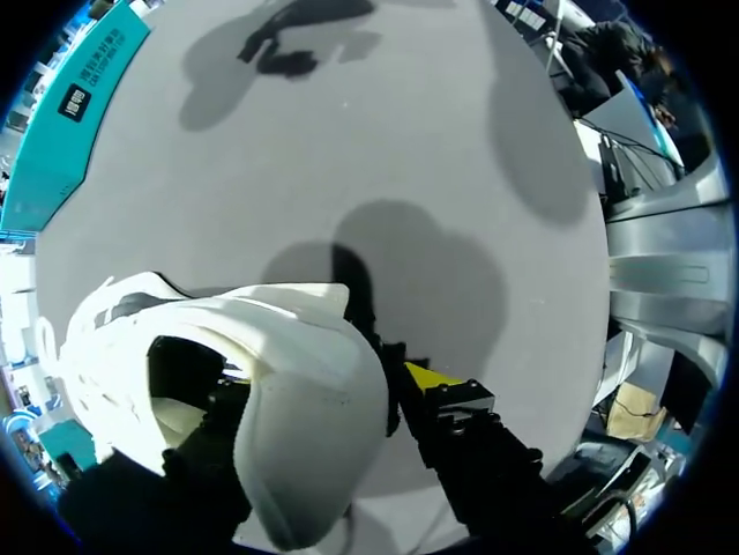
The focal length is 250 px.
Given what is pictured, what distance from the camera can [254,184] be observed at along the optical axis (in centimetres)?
14.7

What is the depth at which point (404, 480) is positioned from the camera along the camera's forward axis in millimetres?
155

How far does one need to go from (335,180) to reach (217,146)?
10.2cm

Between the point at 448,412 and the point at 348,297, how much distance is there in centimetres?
9.2

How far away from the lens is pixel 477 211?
0.15m

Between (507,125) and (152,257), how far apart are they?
0.31 metres

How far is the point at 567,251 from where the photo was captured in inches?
6.00

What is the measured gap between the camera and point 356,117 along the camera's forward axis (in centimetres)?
14.7

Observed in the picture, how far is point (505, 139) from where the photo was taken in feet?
0.49

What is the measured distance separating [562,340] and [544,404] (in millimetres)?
62

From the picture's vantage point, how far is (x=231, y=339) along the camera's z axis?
7.0 cm

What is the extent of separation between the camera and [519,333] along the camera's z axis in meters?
0.15

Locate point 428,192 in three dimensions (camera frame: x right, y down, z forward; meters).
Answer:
(0.044, -0.055, 0.150)

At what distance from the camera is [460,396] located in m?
0.07

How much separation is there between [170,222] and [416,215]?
0.609 feet

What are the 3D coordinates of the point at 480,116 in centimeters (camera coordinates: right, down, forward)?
(9.7, -12.9, 14.9)

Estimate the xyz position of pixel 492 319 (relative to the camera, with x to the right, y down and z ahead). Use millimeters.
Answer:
(92, 30, 152)

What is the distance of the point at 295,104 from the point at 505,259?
0.19m
